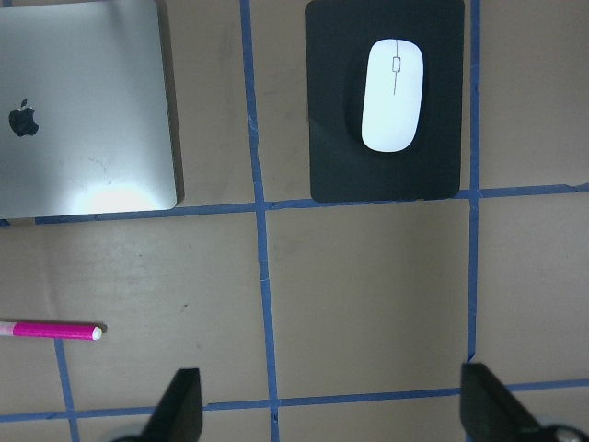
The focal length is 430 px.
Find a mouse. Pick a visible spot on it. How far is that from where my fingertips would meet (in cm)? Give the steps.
Where the fingertips would meet: at (327, 375), depth ≈ 16.0 cm
Mouse: at (391, 108), depth ≈ 43.5 cm
Forward = object depth − fingertip depth = 43.5 − 16.0 = 27.5 cm
Right of the fingertips ≈ 8.5 cm
Down from the fingertips ≈ -17.2 cm
Total distance = √(forward² + right² + down²) = √(27.5² + 8.5² + (-17.2)²) = 33.5 cm
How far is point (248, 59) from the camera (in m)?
0.446
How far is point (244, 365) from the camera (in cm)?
50.7
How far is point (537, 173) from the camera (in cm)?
47.0
